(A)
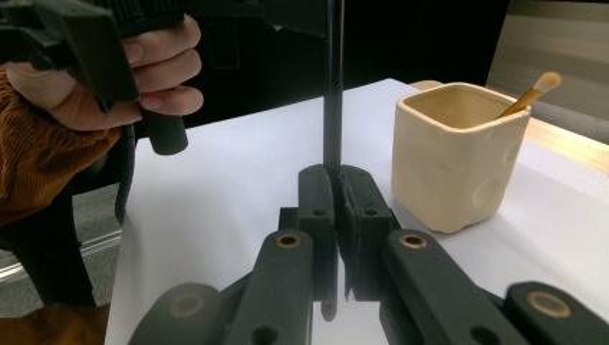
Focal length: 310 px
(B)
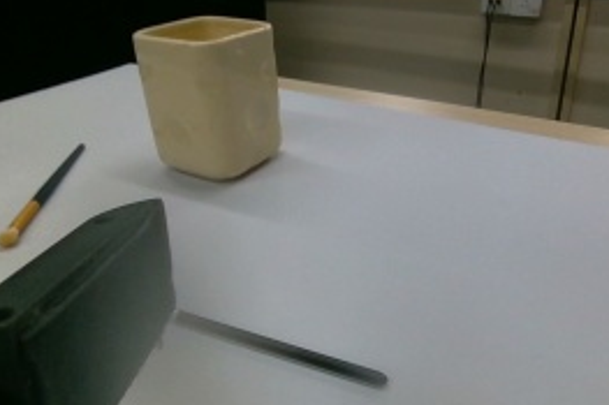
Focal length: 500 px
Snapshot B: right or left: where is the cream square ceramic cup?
left
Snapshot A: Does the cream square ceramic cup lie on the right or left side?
right
